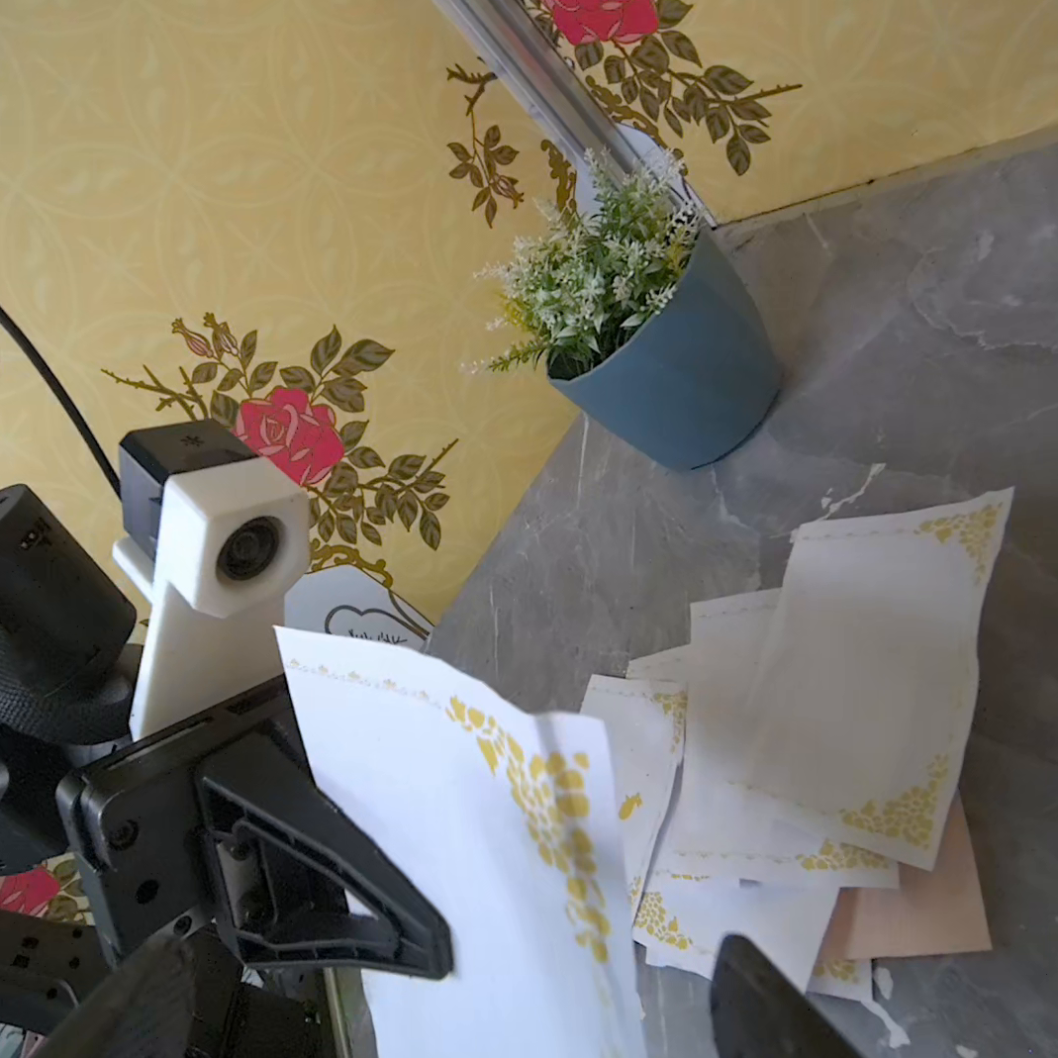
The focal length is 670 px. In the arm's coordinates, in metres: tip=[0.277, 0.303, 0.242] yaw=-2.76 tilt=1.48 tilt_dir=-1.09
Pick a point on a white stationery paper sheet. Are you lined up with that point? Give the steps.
White stationery paper sheet: at (479, 787)
Spot straight below the gripper: below the picture
Gap right in the picture ≈ 0.002 m
Gap up in the picture ≈ 0.036 m
Picture right, in the arm's axes = (cos(yaw), sin(yaw)) = (cos(-2.76), sin(-2.76)) = (-0.928, -0.372)
Picture up, in the arm's axes = (-sin(yaw), cos(yaw)) = (0.372, -0.928)
Move = gap right × picture right + gap up × picture up = 0.002 × (-0.928, -0.372) + 0.036 × (0.372, -0.928) = (0.012, -0.034) m
Goal = tip + move = (0.277, 0.303) + (0.012, -0.034) = (0.289, 0.269) m
Distance to move = √(0.012² + (-0.034)²) = 0.036 m
Lined up (within 0.02 m)? 0.036 ≥ 0.02, so no
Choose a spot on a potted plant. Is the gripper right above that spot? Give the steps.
Potted plant: at (630, 308)
Spot straight below the gripper: below the picture
Gap right in the picture ≈ 0.078 m
Gap up in the picture ≈ 0.391 m
Picture right, in the arm's axes = (cos(yaw), sin(yaw)) = (cos(-2.76), sin(-2.76)) = (-0.928, -0.372)
Picture up, in the arm's axes = (-sin(yaw), cos(yaw)) = (0.372, -0.928)
Move = gap right × picture right + gap up × picture up = 0.078 × (-0.928, -0.372) + 0.391 × (0.372, -0.928) = (0.073, -0.392) m
Goal = tip + move = (0.277, 0.303) + (0.073, -0.392) = (0.350, -0.089) m
Distance to move = √(0.073² + (-0.392)²) = 0.399 m
Lined up (within 0.02 m)? 0.399 ≥ 0.02, so no
